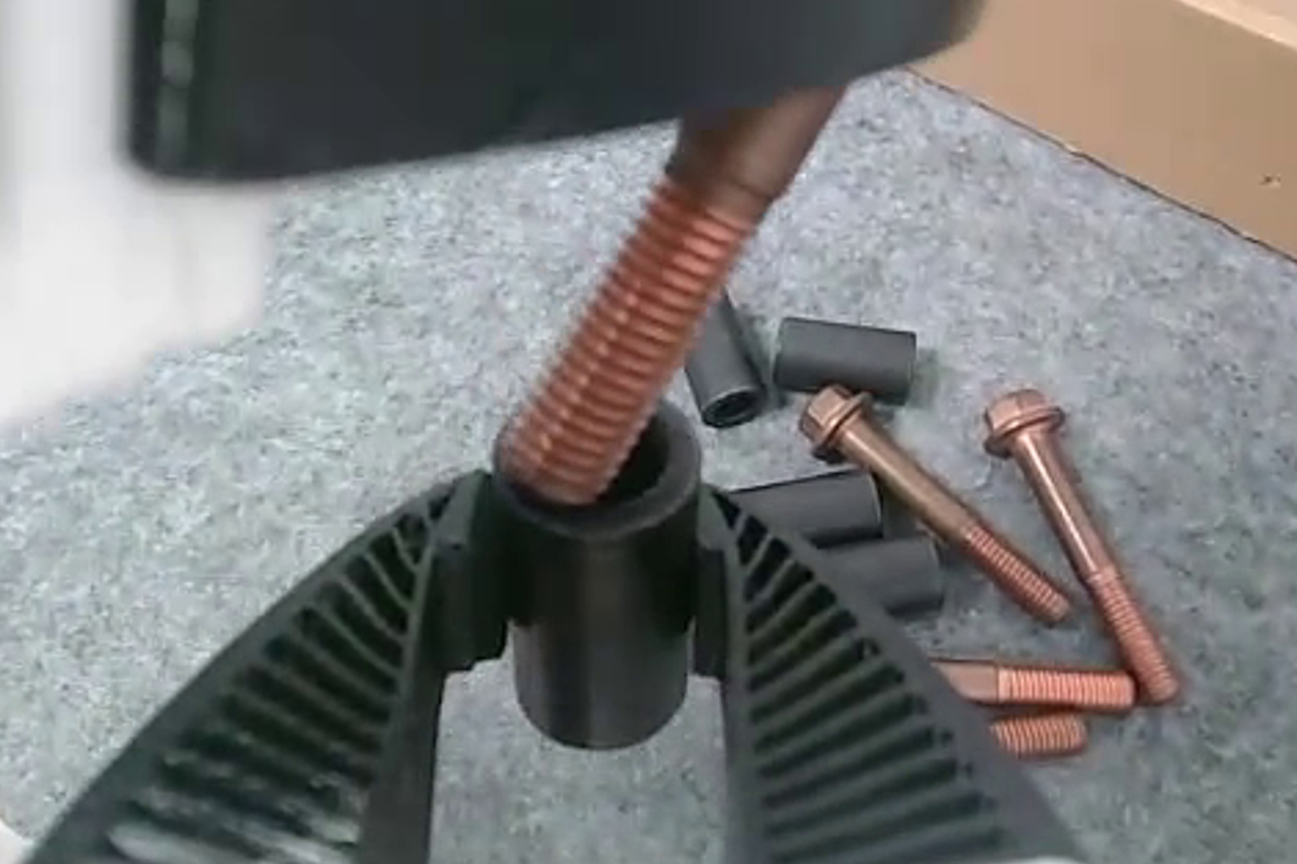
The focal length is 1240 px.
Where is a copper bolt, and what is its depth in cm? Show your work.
Position in the image: (840, 423)
Edge pixels: (813, 397), (1038, 618)
Size in the image = √((1038 − 813)² + (618 − 397)²) = 315 px
True size ≈ 7.1 cm
Distance from the camera = focal length × true size / size in the image = 1240 × 7.1 / 315 = 27.9 cm
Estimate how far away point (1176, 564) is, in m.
0.289
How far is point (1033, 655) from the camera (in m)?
0.281
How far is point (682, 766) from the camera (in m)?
0.275
